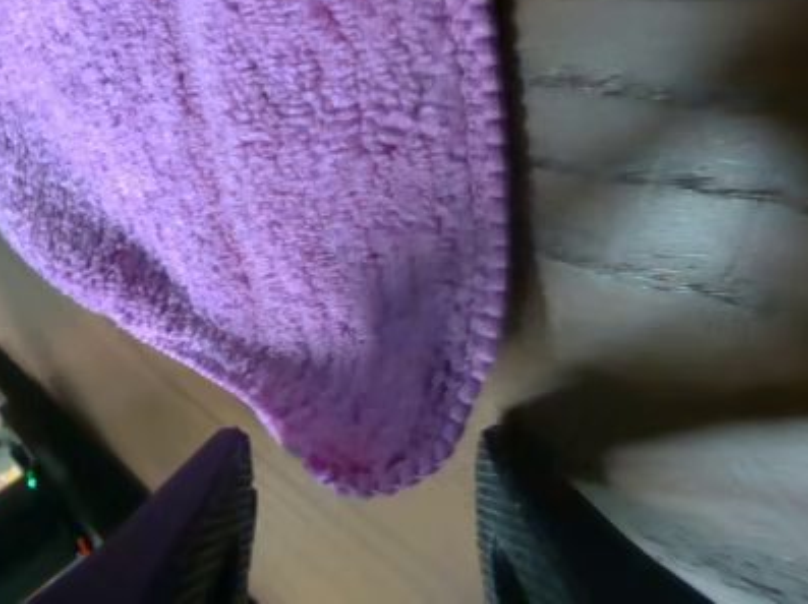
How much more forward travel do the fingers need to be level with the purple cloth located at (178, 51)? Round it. 3 cm
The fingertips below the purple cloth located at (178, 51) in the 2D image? Yes
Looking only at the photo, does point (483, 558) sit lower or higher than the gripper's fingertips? Lower
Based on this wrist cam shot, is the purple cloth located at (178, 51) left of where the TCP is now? Yes
